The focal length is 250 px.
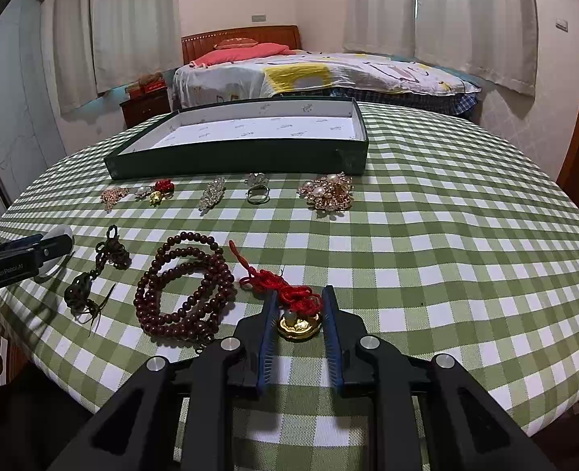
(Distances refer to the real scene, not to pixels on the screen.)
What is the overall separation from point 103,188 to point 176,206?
0.167 metres

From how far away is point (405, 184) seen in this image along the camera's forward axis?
0.212 meters

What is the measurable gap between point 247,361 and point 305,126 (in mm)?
337

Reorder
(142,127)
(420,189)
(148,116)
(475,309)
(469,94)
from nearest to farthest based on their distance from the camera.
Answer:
(475,309), (420,189), (142,127), (469,94), (148,116)

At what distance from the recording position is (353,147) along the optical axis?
0.206 metres

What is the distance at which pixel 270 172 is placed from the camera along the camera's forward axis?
0.241 metres

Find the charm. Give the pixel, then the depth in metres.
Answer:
(299, 311), 0.117 metres

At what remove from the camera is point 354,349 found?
7.4cm

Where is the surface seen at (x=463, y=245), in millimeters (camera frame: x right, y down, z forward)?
(126, 7, 149)

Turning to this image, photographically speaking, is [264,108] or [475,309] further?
[264,108]

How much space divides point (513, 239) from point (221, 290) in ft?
0.752

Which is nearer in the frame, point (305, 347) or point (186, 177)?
point (305, 347)

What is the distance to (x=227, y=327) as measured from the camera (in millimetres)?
122

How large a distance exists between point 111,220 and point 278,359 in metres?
0.214

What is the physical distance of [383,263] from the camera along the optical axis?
0.146 m

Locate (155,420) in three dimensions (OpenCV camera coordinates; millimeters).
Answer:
(-35, 47, 43)

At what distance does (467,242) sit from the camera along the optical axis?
15.1 centimetres

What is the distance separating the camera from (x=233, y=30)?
6.334 ft

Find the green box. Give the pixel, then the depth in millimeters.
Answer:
[236,160], 235 millimeters
